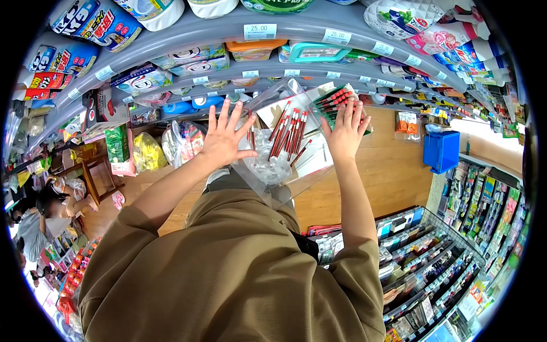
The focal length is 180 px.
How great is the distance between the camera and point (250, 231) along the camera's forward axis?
0.29 meters

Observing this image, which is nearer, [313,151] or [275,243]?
[275,243]

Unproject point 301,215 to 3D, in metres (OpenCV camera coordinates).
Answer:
(0.296, 0.435, 1.566)

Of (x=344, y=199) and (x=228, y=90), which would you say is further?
(x=228, y=90)

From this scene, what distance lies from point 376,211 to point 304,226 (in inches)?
33.30

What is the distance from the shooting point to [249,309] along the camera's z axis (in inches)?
6.95

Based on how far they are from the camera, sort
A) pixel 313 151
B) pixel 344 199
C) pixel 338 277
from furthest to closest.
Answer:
pixel 313 151 > pixel 344 199 > pixel 338 277

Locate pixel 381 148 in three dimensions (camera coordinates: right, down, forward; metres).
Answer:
(1.080, -0.182, 1.451)

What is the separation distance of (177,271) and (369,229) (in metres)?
0.39

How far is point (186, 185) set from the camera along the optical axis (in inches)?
13.65

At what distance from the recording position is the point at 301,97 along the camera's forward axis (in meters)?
0.57

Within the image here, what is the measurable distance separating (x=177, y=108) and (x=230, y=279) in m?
0.92

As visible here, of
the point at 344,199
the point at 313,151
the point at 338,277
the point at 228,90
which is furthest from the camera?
the point at 228,90

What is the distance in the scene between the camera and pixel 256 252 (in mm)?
263

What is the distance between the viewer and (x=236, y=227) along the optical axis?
0.949ft

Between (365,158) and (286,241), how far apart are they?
150.0 cm

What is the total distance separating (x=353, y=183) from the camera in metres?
0.40

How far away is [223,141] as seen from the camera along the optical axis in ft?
1.36

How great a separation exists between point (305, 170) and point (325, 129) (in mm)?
229

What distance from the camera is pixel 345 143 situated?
0.41 metres

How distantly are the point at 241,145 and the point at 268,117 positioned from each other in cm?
14.0

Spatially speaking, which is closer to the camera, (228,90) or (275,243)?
(275,243)

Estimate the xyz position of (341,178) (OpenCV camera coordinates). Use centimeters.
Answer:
(18.1, 2.7, 41.6)
